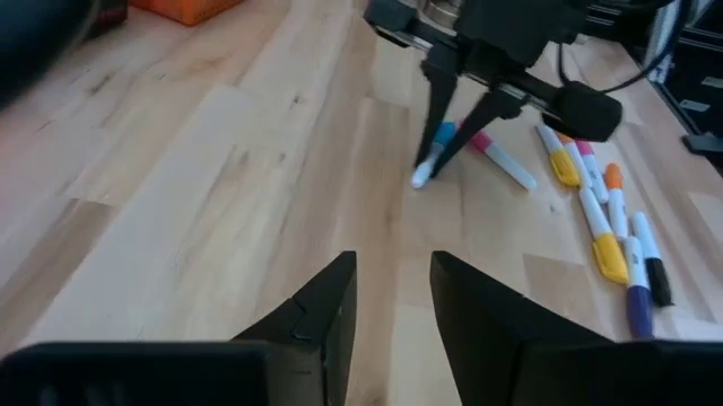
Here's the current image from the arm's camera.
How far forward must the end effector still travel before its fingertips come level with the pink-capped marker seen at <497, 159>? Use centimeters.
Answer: About 20.8 cm.
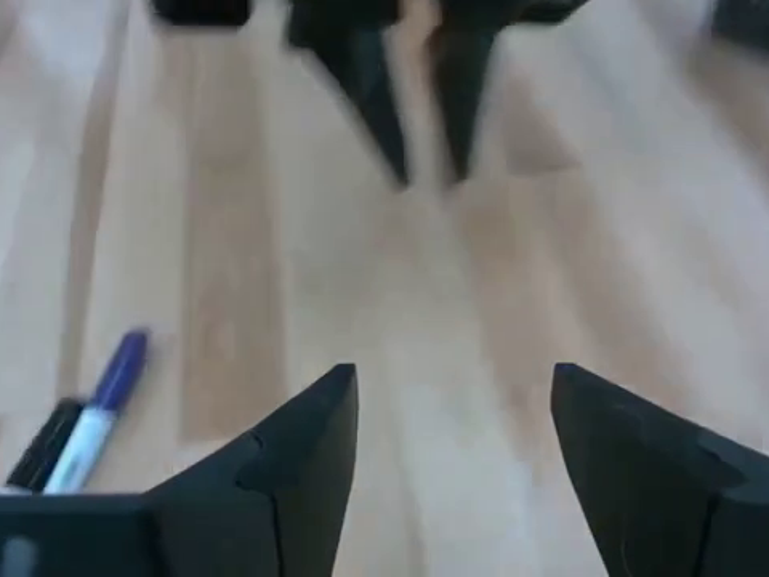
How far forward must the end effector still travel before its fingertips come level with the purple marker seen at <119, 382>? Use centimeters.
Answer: About 9.3 cm.
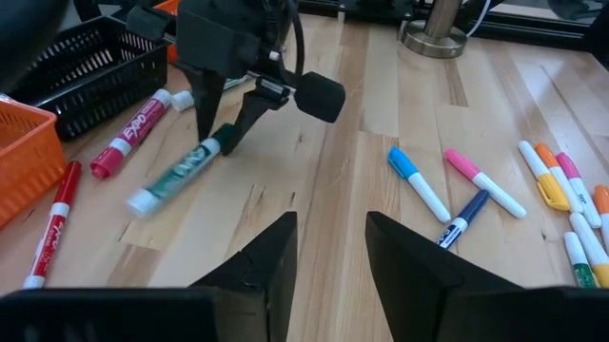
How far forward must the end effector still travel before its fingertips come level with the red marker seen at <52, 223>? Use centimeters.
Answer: About 10.3 cm.
